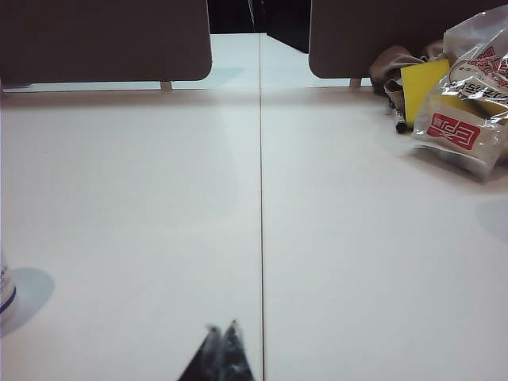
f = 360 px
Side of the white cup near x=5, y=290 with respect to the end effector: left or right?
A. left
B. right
A
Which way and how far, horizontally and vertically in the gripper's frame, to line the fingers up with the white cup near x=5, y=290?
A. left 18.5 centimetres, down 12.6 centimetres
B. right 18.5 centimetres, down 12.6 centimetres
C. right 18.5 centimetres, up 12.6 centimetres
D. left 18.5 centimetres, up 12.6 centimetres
A
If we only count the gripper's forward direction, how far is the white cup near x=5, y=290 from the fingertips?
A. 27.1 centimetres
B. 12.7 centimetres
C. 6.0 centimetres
B
